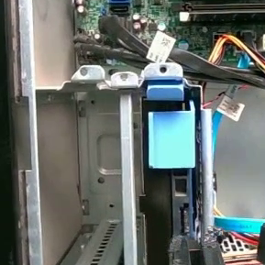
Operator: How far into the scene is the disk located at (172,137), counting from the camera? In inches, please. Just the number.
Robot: 6.5
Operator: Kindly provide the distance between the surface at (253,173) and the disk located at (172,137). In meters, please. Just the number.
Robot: 0.184
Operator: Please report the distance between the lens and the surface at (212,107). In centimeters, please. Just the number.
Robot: 26.0
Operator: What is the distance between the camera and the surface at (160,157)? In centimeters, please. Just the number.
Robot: 16.6
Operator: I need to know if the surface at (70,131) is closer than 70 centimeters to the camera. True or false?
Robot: True.
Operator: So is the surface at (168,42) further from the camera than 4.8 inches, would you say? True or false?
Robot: True.
